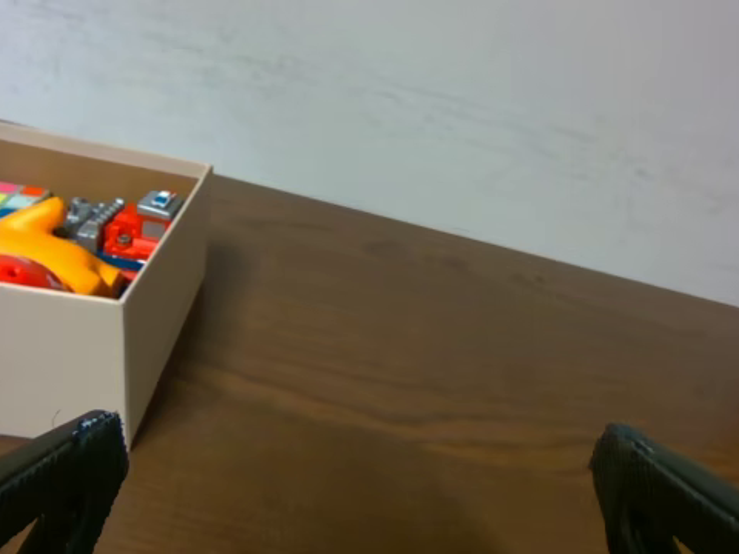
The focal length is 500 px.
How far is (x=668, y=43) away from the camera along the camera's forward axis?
1.636ft

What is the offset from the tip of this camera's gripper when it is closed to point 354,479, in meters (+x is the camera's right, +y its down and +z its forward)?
(-0.005, 0.082, 0.193)

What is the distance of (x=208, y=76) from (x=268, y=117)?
80 millimetres

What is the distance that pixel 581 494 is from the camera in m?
0.32

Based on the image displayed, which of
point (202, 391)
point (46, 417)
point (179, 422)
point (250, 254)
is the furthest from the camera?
point (250, 254)

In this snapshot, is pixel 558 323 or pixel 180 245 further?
pixel 558 323

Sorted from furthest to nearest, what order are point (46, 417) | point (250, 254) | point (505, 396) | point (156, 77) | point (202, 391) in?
1. point (156, 77)
2. point (250, 254)
3. point (505, 396)
4. point (202, 391)
5. point (46, 417)

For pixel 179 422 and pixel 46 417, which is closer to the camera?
pixel 46 417

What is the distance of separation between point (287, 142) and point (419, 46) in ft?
0.60

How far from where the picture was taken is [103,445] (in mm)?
89

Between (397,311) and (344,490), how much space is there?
0.19 metres

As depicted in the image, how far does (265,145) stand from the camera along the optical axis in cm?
58.9

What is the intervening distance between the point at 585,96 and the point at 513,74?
0.08 meters

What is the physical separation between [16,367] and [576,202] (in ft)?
1.84

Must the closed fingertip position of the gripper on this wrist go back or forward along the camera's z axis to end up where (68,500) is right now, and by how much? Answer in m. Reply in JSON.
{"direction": "back", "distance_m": 0.017}

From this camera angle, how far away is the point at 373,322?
0.42 m

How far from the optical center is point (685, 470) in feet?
0.24

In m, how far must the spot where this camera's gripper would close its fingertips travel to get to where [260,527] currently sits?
0.19

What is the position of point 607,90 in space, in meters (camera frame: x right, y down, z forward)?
(0.247, -0.195, 0.524)

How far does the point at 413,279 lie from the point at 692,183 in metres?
0.34

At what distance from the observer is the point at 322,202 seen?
615mm

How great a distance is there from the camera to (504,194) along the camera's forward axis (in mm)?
592

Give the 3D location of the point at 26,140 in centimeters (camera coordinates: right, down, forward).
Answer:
(-24.7, -9.8, 34.8)

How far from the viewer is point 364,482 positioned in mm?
287

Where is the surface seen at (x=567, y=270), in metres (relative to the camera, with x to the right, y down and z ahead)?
(0.239, -0.008, 0.612)

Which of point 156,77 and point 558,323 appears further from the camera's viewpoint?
point 156,77

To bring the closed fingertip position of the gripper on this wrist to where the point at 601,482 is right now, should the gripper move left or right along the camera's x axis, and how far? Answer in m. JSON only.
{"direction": "right", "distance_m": 0.047}
